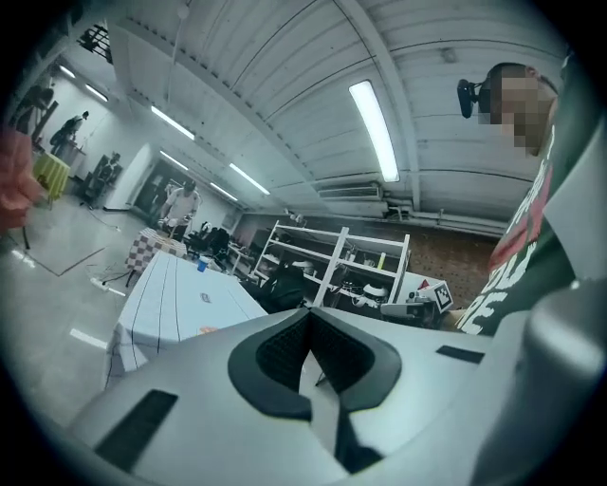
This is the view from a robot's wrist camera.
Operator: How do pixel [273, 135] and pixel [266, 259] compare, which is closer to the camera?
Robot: Pixel [273, 135].
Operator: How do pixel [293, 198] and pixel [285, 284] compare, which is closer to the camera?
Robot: Pixel [285, 284].
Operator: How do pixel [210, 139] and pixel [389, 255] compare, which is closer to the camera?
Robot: Pixel [389, 255].
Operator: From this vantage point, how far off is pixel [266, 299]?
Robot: 2.07 m.
